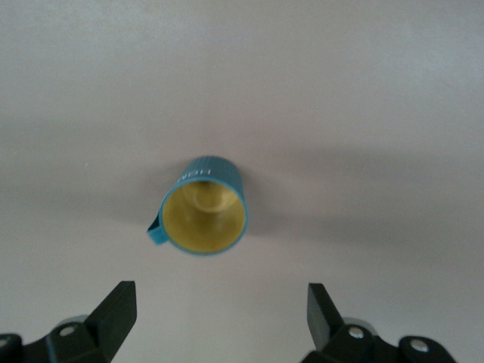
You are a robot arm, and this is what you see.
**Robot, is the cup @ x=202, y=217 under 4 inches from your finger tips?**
No

